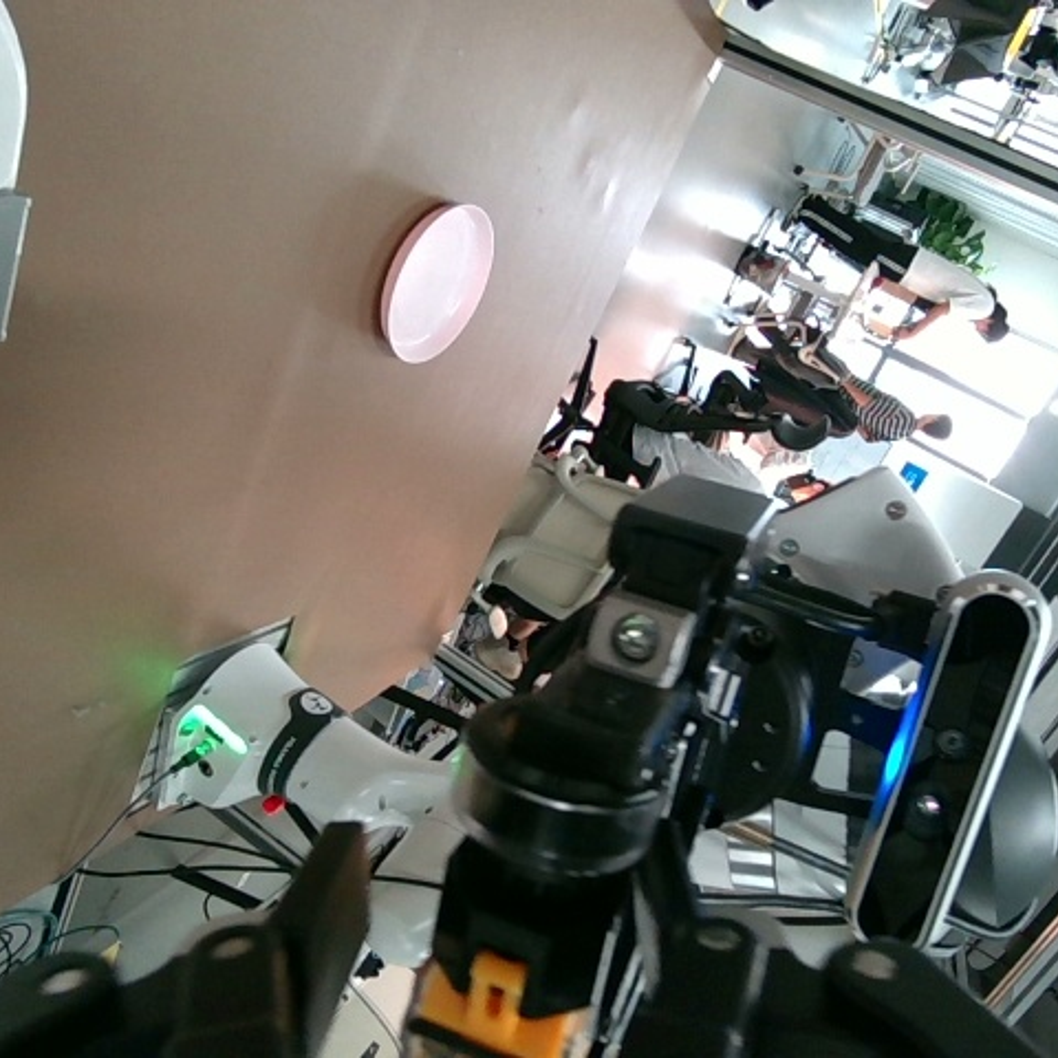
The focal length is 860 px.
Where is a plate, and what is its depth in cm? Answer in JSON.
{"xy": [441, 265], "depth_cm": 93.7}
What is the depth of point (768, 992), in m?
0.109
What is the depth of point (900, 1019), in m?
0.095
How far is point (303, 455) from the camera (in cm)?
91.9
